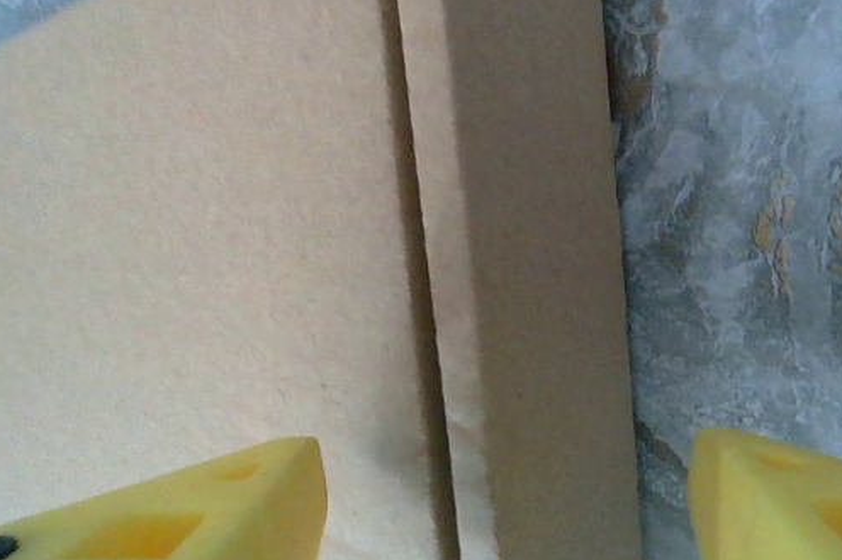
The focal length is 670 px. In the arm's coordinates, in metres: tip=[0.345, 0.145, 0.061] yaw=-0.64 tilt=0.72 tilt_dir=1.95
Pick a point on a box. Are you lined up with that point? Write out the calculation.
Box: pixel (287, 185)
Spot straight below the gripper: (528, 450)
Error right in the picture ~ -0.035 m
Error up in the picture ~ 0.039 m
Picture right, in the arm's axes = (cos(yaw), sin(yaw)) = (cos(-0.64), sin(-0.64)) = (0.802, -0.597)
Picture up, in the arm's axes = (-sin(yaw), cos(yaw)) = (0.597, 0.802)
Move = error right * picture right + error up * picture up = -0.035 * (0.802, -0.597) + 0.039 * (0.597, 0.802) = (-0.005, 0.052) m
Target = tip + move = (0.345, 0.145) + (-0.005, 0.052) = (0.340, 0.197) m
Length of the move = sqrt((-0.005)**2 + 0.052**2) = 0.052 m
Lined up (within 0.02 m)? 0.052 >= 0.02, so no
